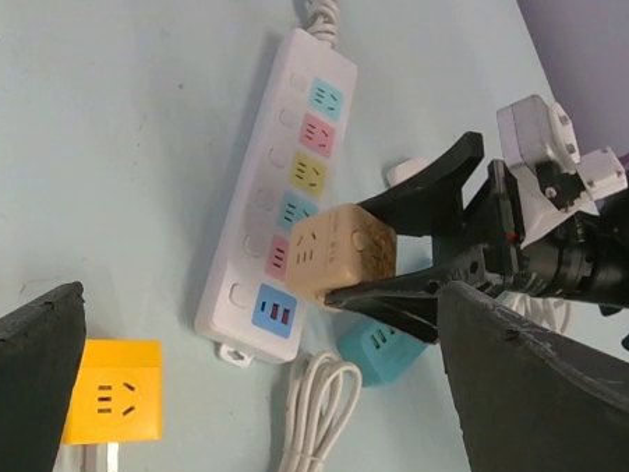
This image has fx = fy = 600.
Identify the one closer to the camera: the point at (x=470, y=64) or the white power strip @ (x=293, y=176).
The white power strip @ (x=293, y=176), by the look of it.
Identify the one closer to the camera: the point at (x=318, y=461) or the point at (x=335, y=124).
The point at (x=318, y=461), by the look of it.
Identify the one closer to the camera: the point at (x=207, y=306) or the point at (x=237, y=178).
The point at (x=207, y=306), by the look of it.
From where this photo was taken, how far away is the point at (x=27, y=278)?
Roughly 15.1in.
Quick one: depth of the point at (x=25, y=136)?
It's roughly 16.1in from the lens.
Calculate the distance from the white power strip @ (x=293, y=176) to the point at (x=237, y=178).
I get 1.9in.
